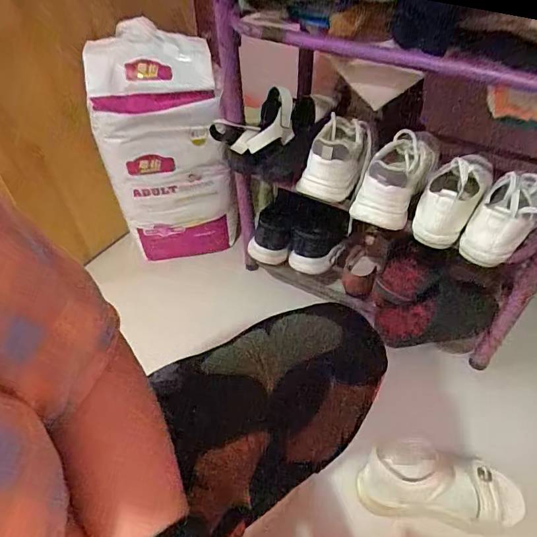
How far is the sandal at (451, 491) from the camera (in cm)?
68.9
